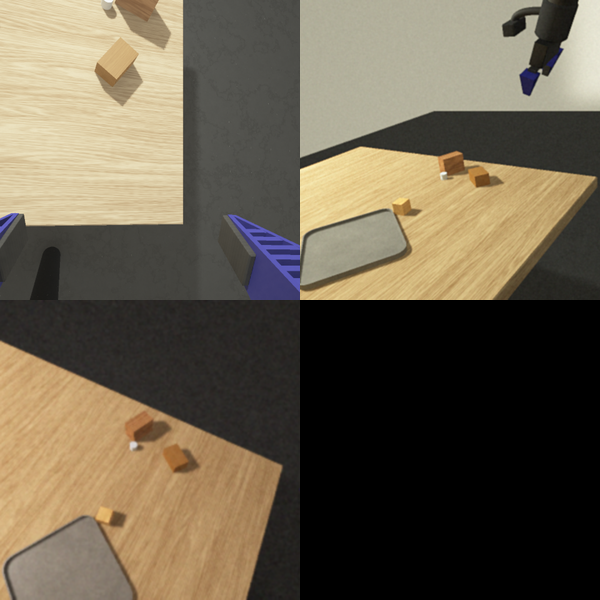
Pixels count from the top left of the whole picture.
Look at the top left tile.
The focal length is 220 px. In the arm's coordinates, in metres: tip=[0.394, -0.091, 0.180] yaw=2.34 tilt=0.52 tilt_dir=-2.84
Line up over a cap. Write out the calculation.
Cap: at (106, 4)
Where the gripper would land: (80, 190)
Error right in the picture ≈ 0.037 m
Error up in the picture ≈ 0.323 m
Picture right, in the arm's axes = (cos(yaw), sin(yaw)) = (cos(2.34), sin(2.34)) = (-0.696, 0.718)
Picture up, in the arm's axes = (-sin(yaw), cos(yaw)) = (-0.718, -0.696)
Move = error right × picture right + error up × picture up = 0.037 × (-0.696, 0.718) + 0.323 × (-0.718, -0.696) = (-0.258, -0.198) m
New position = tip + move = (0.394, -0.091) + (-0.258, -0.198) = (0.136, -0.289) m
Distance to move = √((-0.258)² + (-0.198)²) = 0.325 m
Already lined up (within 0.02 m)? 0.325 ≥ 0.02, so no
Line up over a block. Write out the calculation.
Block: at (115, 62)
Where the gripper would land: (80, 190)
Error right in the picture ≈ 0.050 m
Error up in the picture ≈ 0.207 m
Picture right, in the arm's axes = (cos(yaw), sin(yaw)) = (cos(2.34), sin(2.34)) = (-0.696, 0.718)
Picture up, in the arm's axes = (-sin(yaw), cos(yaw)) = (-0.718, -0.696)
Move = error right × picture right + error up × picture up = 0.050 × (-0.696, 0.718) + 0.207 × (-0.718, -0.696) = (-0.183, -0.108) m
New position = tip + move = (0.394, -0.091) + (-0.183, -0.108) = (0.211, -0.199) m
Distance to move = √((-0.183)² + (-0.108)²) = 0.212 m
Already lined up (within 0.02 m)? 0.212 ≥ 0.02, so no
